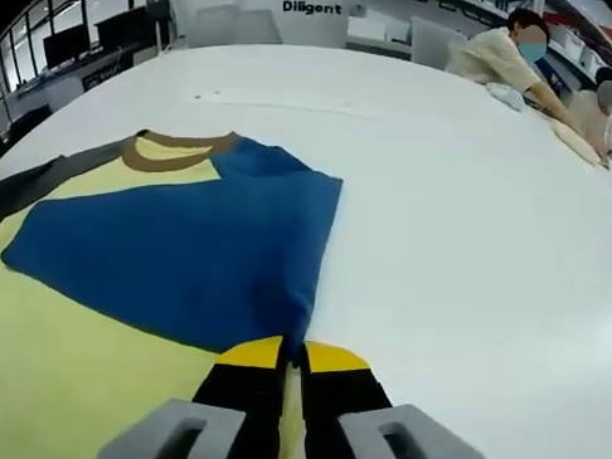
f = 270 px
Prompt: Which has the larger distance to the camera, the large white table near 474,232 or the blue sleeve near 185,244?
Response: large white table

Prompt: What distance separates the large white table near 474,232 from point 493,107 in meters? Number only.
Response: 0.538

Prompt: Check whether point 493,107 lies at a greater depth than point 192,37. (yes/no)
Response: no

Prompt: Next: point 317,360 or point 301,164, which is closer to the camera?
Response: point 317,360

Prompt: Tell me the distance from the viewpoint to point 210,255. (Unit: meters) Number only.
Response: 0.153

Prompt: How far back from the lens is point 139,186 in meters? Number only.
Response: 0.197

Prompt: Is point 146,122 less than 0.54 metres out from the lens? (yes/no)
Response: yes

Prompt: Tell me how far it is between point 192,37 and the blue sleeve near 185,244. (Unit: meters) Number only.
Response: 2.236

